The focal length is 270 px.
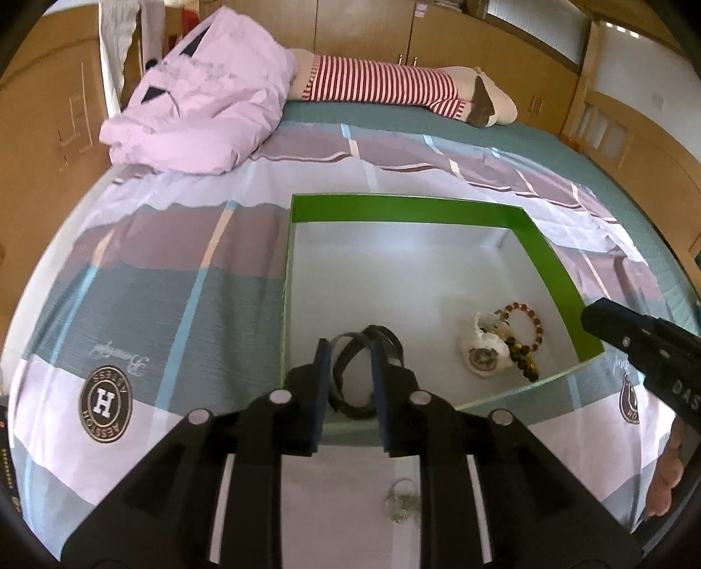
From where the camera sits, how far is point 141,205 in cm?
32.4

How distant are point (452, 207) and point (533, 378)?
19.5 centimetres

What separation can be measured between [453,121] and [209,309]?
0.892 meters

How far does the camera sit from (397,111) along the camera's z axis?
724 mm

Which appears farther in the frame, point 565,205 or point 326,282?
point 565,205

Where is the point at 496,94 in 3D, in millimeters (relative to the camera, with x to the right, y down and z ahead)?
(538, -680, 712)

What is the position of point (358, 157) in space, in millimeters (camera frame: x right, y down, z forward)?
(14, -219, 453)

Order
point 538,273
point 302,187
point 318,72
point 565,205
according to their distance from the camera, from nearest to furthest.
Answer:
point 538,273 → point 302,187 → point 565,205 → point 318,72

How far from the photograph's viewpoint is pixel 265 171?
16.17 inches

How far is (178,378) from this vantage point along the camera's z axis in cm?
19.2

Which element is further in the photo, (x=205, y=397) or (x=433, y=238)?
(x=433, y=238)

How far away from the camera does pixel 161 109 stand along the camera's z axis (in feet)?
1.124

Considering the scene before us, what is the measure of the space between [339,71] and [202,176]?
61.2cm

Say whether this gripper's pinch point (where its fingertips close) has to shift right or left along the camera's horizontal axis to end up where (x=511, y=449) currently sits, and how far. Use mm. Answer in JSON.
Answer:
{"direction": "right", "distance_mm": 43}

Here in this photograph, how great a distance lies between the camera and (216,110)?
1.326ft

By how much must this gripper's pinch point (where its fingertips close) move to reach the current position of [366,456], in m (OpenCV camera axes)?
(0.012, 0.101, 0.043)

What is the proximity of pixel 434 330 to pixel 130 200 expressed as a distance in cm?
52.1

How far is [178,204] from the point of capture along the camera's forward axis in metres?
0.340

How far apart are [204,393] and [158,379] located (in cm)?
5.2

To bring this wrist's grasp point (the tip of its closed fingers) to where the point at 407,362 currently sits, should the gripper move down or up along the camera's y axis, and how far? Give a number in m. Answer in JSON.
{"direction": "down", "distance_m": 0.039}

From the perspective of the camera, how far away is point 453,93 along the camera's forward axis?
726 mm

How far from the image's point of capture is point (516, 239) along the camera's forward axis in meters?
0.297

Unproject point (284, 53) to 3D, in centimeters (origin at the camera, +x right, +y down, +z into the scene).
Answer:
(-17.8, -60.8, 52.4)

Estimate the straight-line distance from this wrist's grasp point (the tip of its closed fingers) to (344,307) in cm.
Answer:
12.7

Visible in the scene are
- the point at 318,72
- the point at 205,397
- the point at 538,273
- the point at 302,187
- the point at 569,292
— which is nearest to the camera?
the point at 205,397

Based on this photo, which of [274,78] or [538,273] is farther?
[274,78]

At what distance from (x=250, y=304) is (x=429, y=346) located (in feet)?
0.573
